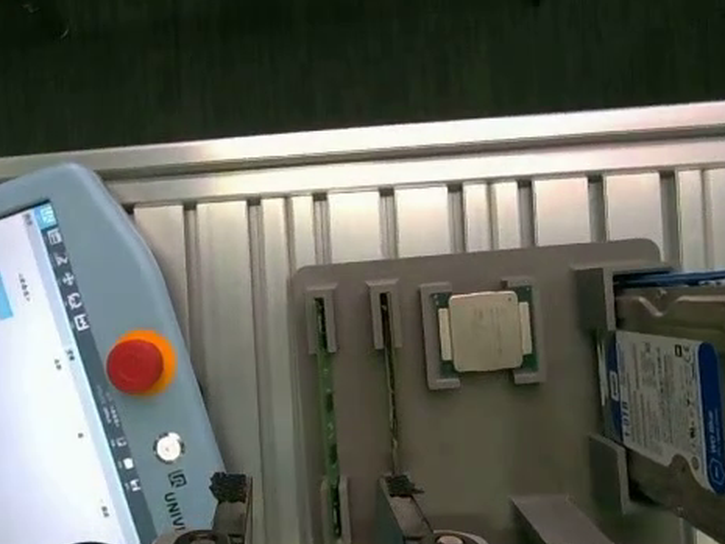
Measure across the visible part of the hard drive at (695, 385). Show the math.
Physical span ≈ 10.0 cm
Endpoints: (695, 286), (695, 526)
Apparent span = 526 - 286 = 240 px
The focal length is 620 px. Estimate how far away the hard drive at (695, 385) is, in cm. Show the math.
Distance = focal length * physical span / apparent span = 620 * 10.0 / 240 = 25.8 cm
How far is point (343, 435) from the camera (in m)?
0.359
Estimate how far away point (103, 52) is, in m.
1.252
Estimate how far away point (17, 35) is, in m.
1.268
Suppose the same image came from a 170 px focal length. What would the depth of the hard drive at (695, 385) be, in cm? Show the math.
Distance = focal length * physical span / apparent span = 170 * 10.0 / 240 = 7.1 cm
